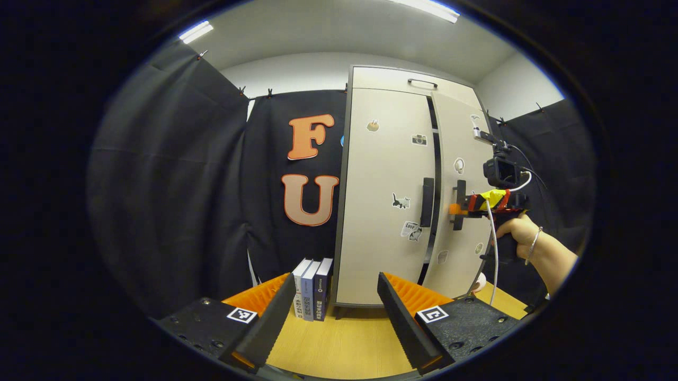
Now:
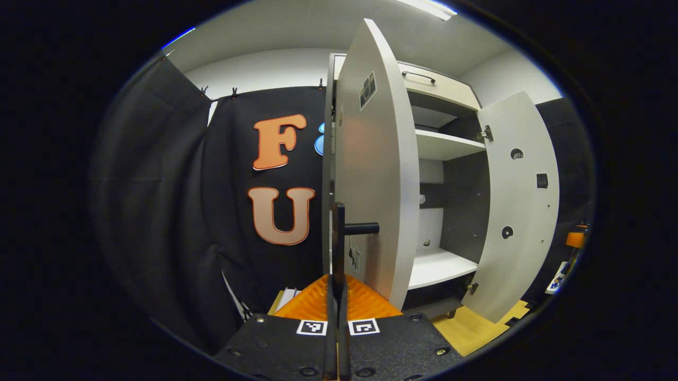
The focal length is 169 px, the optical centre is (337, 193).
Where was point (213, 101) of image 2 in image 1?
[250, 100]
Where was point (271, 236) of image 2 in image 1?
[298, 217]
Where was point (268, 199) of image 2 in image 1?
[299, 184]
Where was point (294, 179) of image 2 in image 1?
[322, 168]
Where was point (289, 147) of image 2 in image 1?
[319, 141]
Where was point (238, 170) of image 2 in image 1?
[273, 159]
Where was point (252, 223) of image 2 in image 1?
[282, 205]
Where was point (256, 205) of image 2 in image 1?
[288, 189]
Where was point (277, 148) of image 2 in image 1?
[309, 142]
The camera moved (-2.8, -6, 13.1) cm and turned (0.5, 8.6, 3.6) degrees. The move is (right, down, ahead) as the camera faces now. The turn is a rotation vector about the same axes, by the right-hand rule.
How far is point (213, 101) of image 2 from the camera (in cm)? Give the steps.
In image 1: (250, 100)
Lens distortion: too large to triangulate
Depth ~ 71.5 cm
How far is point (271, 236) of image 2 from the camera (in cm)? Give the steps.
In image 1: (298, 217)
Lens distortion: too large to triangulate
Depth ~ 77.0 cm
